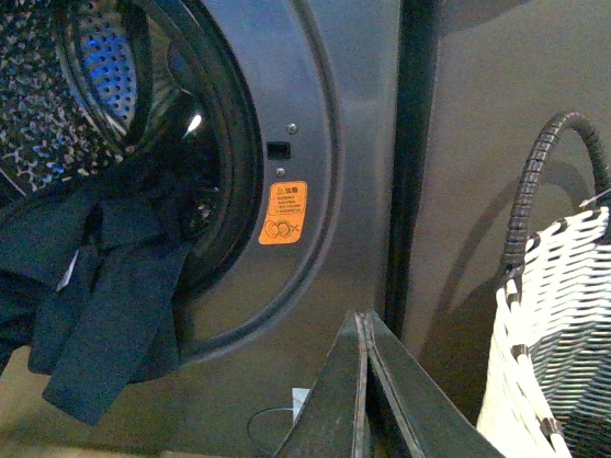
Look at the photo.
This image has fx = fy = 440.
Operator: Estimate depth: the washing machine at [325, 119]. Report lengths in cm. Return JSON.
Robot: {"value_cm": 32.7}
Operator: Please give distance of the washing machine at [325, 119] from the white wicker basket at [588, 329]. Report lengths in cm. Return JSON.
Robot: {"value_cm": 30.8}
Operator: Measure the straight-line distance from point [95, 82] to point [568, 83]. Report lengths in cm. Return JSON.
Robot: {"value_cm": 75.3}
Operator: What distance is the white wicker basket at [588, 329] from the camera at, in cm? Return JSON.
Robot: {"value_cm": 39.3}
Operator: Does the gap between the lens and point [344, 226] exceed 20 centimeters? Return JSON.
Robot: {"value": true}
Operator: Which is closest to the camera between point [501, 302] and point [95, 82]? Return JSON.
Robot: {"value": "point [501, 302]"}
